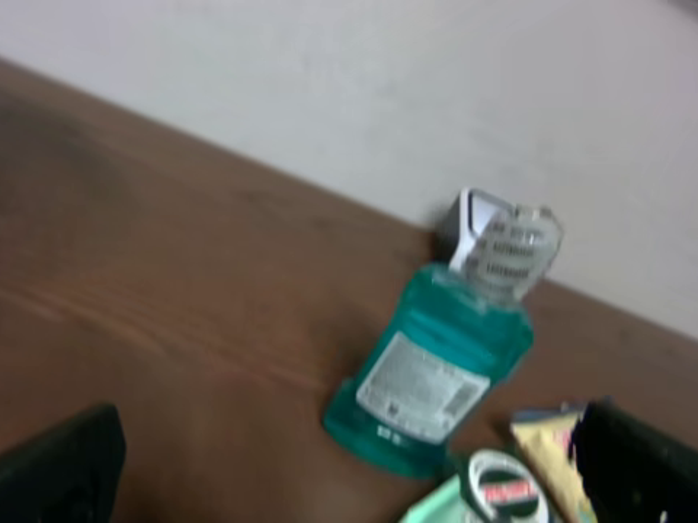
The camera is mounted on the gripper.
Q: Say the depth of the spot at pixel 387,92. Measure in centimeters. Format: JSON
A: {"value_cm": 55.7}
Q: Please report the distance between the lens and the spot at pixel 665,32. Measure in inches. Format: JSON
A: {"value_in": 20.8}
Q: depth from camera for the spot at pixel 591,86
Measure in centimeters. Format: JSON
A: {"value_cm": 55.4}
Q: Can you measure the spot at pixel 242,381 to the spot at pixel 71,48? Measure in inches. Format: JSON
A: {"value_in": 18.4}
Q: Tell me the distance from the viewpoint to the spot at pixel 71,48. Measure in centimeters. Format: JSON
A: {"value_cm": 53.5}
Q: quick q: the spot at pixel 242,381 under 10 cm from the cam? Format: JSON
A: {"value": false}
